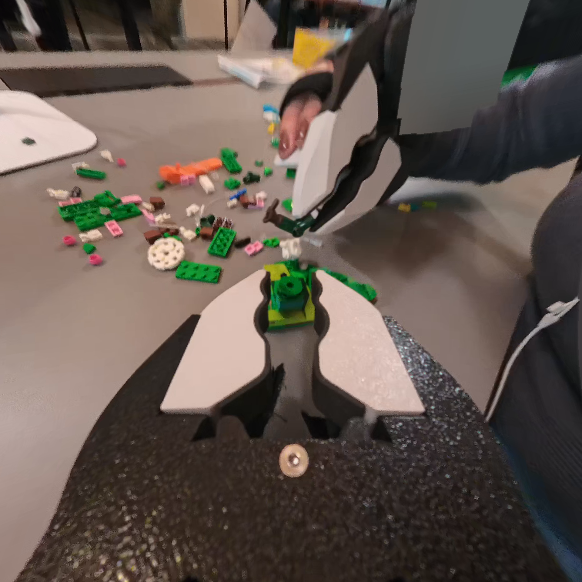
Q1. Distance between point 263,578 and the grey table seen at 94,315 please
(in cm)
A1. Point 263,578 and the grey table seen at 94,315 are 18.2 centimeters apart.

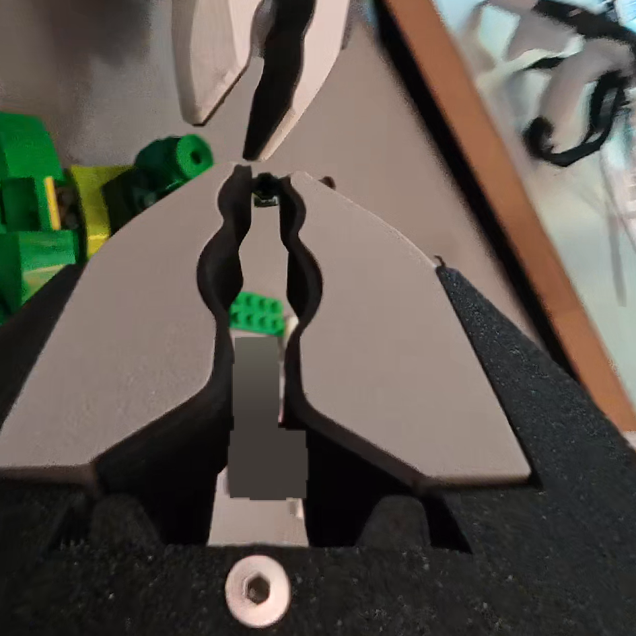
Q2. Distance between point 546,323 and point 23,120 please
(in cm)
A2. Point 546,323 and point 23,120 are 51.9 centimeters apart.

